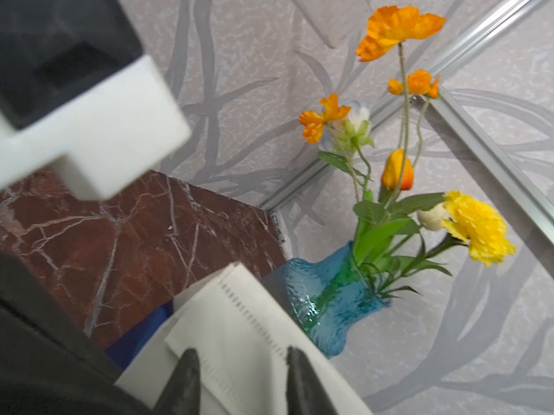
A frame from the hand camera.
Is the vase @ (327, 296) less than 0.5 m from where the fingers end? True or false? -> True
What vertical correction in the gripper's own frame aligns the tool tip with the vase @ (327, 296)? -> Down 0.227 m
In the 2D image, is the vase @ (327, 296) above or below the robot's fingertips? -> Above
